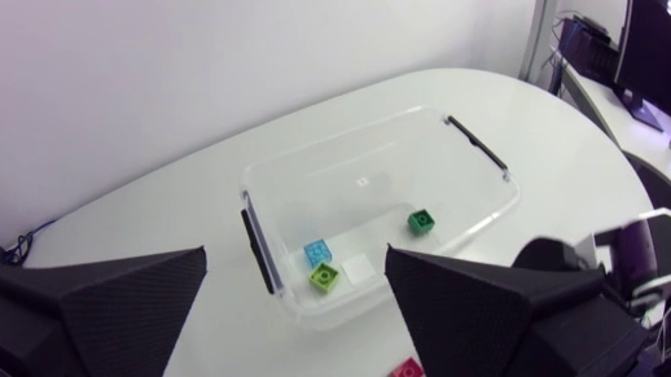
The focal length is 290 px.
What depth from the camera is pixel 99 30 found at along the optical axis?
0.32 m

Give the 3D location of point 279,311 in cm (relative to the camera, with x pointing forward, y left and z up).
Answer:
(38.0, 7.5, -17.3)

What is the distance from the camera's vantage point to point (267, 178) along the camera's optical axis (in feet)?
1.09

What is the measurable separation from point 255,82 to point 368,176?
349 millimetres

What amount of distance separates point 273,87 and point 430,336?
62.8cm

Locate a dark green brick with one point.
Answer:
[420,223]

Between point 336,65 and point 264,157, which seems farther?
point 336,65

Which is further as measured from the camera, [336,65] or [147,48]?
[336,65]

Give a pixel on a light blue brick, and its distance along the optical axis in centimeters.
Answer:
(316, 251), 41.7 centimeters

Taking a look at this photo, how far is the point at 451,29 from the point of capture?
790 millimetres

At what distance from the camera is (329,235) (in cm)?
45.4

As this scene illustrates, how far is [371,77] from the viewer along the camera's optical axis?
29.74 inches

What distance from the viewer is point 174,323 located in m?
0.07

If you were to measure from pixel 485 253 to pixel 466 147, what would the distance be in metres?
0.20

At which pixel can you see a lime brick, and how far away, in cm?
(324, 276), 39.8 cm

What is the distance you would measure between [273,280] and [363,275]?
205 millimetres

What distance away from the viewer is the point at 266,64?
568mm

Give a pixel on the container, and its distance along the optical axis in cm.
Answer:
[268, 246], 26.7 cm

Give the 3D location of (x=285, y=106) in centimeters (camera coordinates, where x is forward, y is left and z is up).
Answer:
(67.4, 11.6, 19.5)

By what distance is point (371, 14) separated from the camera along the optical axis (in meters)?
0.62

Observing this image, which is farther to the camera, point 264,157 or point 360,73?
point 360,73
